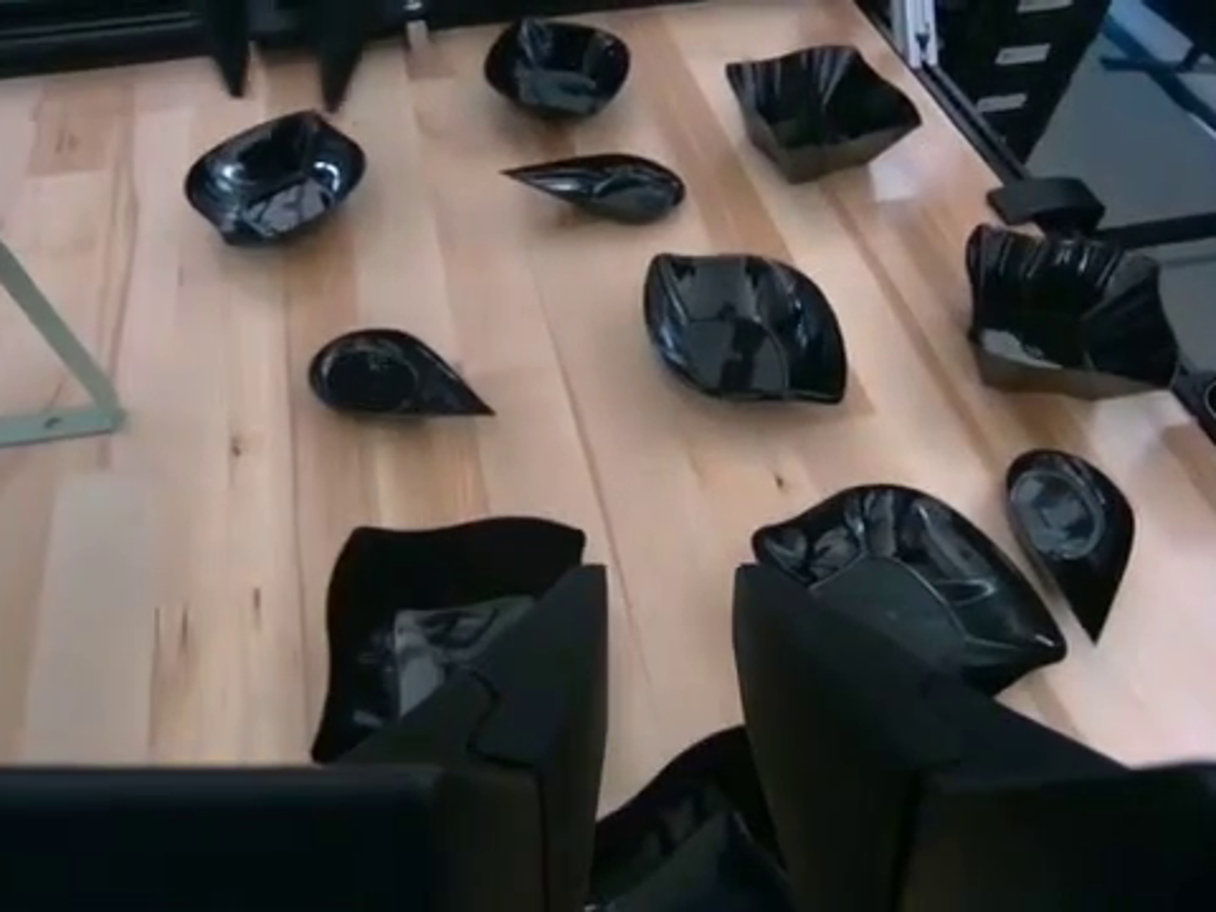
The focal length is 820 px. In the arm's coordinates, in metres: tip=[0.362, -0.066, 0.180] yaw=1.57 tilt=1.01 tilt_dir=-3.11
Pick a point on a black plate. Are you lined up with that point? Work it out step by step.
Black plate: at (743, 330)
Where the gripper would land if lowered vertically: (661, 878)
Error right in the picture ≈ 0.045 m
Error up in the picture ≈ 0.217 m
Picture right, in the arm's axes = (cos(yaw), sin(yaw)) = (cos(1.57), sin(1.57)) = (0.001, 1.000)
Picture up, in the arm's axes = (-sin(yaw), cos(yaw)) = (-1.000, 0.001)
Move = error right × picture right + error up × picture up = 0.045 × (0.001, 1.000) + 0.217 × (-1.000, 0.001) = (-0.217, 0.045) m
Target = tip + move = (0.362, -0.066) + (-0.217, 0.045) = (0.145, -0.021) m
Distance to move = √((-0.217)² + 0.045²) = 0.222 m
Lined up (within 0.02 m)? 0.222 ≥ 0.02, so no
